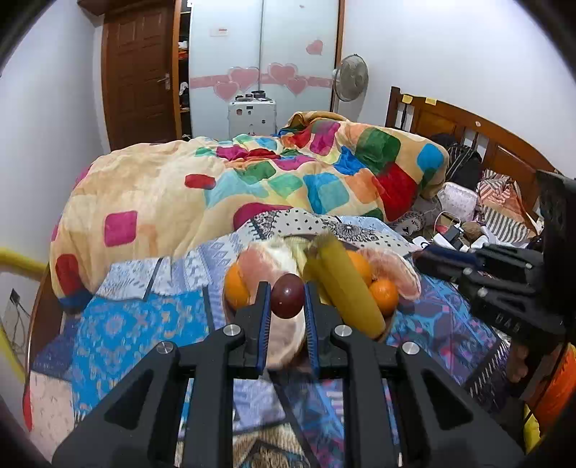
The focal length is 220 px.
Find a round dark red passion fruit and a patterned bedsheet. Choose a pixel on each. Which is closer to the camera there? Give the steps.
Round dark red passion fruit: at (287, 295), depth ≈ 11.2 cm
Patterned bedsheet: at (126, 313), depth ≈ 20.7 cm
Compare the depths: 11.2 < 20.7
Answer: round dark red passion fruit
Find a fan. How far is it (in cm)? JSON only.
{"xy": [349, 77], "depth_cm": 136.9}
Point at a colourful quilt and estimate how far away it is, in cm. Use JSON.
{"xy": [252, 173], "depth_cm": 61.6}
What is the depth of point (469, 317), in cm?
20.9
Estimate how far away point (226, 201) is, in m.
0.42
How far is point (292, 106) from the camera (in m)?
1.84
